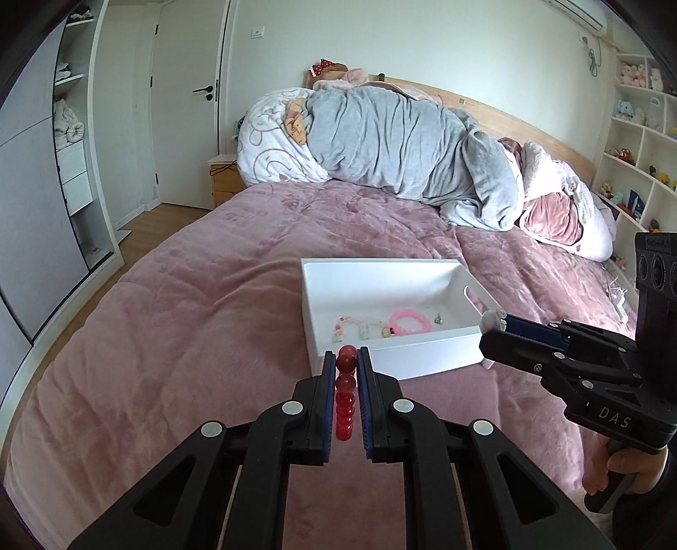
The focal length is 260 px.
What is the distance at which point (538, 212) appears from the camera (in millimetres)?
799

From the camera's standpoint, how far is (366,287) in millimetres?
431

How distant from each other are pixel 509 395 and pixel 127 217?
8.732 feet

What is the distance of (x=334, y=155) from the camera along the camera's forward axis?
814mm

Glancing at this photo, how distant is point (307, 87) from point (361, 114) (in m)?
0.740

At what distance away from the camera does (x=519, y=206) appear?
0.716m

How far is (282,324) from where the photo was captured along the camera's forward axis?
391 millimetres

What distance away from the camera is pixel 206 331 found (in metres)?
0.349

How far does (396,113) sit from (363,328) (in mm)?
805

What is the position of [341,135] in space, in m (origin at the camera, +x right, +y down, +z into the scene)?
(0.002, -0.537, 0.773)

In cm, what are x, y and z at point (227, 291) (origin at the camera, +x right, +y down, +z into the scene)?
(-19.5, -0.1, 41.9)

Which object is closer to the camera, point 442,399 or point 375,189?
point 442,399

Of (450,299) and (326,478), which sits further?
(450,299)

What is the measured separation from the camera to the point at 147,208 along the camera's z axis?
1.831 meters

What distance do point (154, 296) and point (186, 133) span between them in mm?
1877

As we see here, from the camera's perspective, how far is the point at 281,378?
32.3 centimetres

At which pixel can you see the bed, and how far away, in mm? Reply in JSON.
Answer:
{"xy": [191, 322], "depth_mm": 349}

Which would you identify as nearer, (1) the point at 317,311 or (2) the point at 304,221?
(1) the point at 317,311
